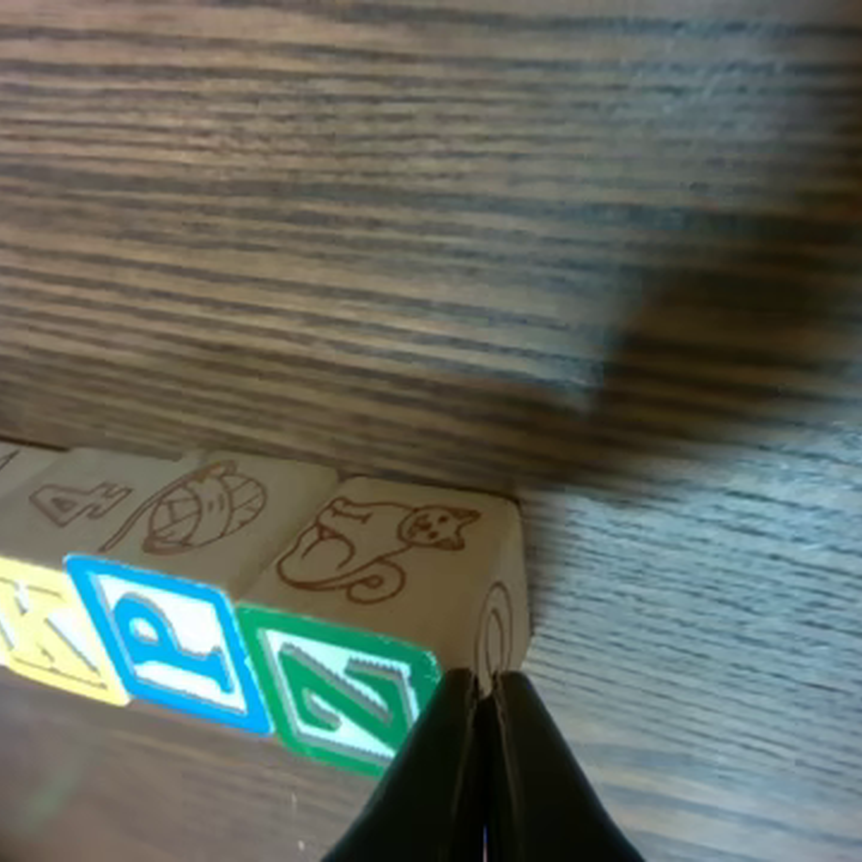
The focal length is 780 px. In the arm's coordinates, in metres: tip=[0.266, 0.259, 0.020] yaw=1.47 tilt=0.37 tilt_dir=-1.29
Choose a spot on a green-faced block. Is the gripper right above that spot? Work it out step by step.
Green-faced block: pixel (348, 681)
Where the gripper would land: (528, 602)
Gap right in the image ~ -0.017 m
Gap up in the image ~ -0.001 m
Image right, in the arm's axes = (cos(yaw), sin(yaw)) = (cos(1.47), sin(1.47)) = (0.101, 0.995)
Image up, in the arm's axes = (-sin(yaw), cos(yaw)) = (-0.995, 0.101)
Move = gap right * image right + gap up * image up = -0.017 * (0.101, 0.995) + (-0.001) * (-0.995, 0.101) = (-0.001, -0.017) m
Goal = tip + move = (0.266, 0.259) + (-0.001, -0.017) = (0.265, 0.242) m
Length of the move = sqrt((-0.001)**2 + (-0.017)**2) = 0.017 m
Lined up (within 0.02 m)? 0.017 < 0.02, so yes
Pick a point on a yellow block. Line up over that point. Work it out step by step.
Yellow block: pixel (34, 614)
Where the gripper would land: (528, 602)
Gap right in the image ~ -0.075 m
Gap up in the image ~ -0.011 m
Image right, in the arm's axes = (cos(yaw), sin(yaw)) = (cos(1.47), sin(1.47)) = (0.101, 0.995)
Image up, in the arm's axes = (-sin(yaw), cos(yaw)) = (-0.995, 0.101)
Move = gap right * image right + gap up * image up = -0.075 * (0.101, 0.995) + (-0.011) * (-0.995, 0.101) = (0.003, -0.076) m
Goal = tip + move = (0.266, 0.259) + (0.003, -0.076) = (0.269, 0.183) m
Length of the move = sqrt(0.003**2 + (-0.076)**2) = 0.076 m
Lined up before moving (within 0.02 m)? 0.076 >= 0.02, so no
